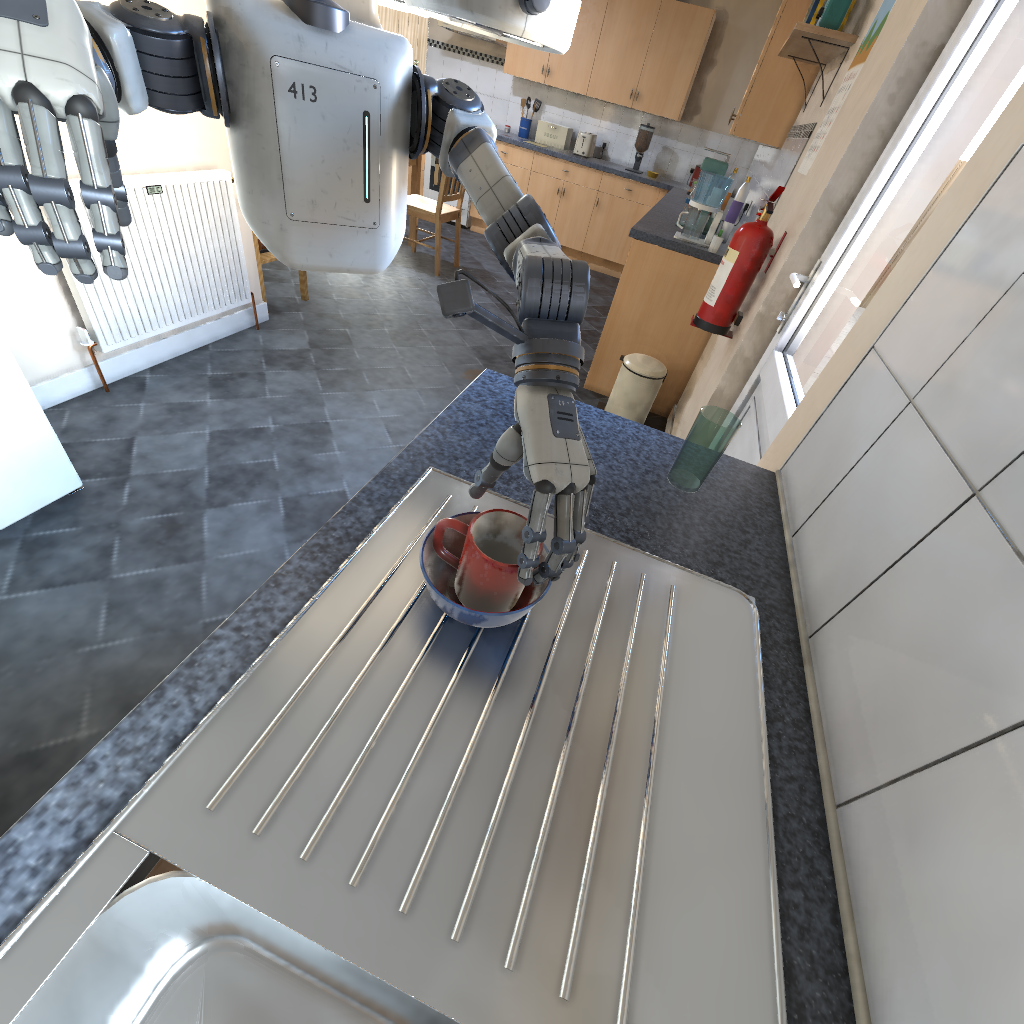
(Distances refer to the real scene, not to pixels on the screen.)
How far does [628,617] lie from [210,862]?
43.3cm

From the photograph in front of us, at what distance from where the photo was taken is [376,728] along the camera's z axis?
40.8cm

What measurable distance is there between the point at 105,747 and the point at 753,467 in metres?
0.963

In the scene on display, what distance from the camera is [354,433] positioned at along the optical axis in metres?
2.196

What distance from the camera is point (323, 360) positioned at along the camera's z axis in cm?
261.7

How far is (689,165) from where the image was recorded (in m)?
4.743

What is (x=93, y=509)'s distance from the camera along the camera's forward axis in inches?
63.06

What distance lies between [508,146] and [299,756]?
5773mm

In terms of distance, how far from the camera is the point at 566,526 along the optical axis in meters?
0.401

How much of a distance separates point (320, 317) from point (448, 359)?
878 mm

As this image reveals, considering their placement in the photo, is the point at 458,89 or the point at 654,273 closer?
the point at 458,89

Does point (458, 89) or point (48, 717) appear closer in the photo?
point (458, 89)

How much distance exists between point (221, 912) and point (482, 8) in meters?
1.111

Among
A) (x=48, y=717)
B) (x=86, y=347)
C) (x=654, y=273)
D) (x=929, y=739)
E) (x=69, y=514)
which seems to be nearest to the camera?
(x=929, y=739)

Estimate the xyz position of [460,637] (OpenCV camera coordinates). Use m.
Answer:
(-0.054, 0.132, 0.491)

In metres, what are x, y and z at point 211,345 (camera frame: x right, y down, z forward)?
(-1.602, -0.888, 2.498)

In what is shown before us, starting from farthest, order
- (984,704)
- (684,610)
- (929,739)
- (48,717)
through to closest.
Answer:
(48,717), (684,610), (929,739), (984,704)

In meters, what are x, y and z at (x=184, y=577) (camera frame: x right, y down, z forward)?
(-1.038, 0.208, 1.486)

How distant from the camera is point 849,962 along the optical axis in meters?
0.357

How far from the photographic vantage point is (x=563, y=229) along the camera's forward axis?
16.243ft

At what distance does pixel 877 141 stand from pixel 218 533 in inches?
92.83

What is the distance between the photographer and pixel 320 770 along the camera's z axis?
378mm

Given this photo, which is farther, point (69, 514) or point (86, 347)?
point (86, 347)
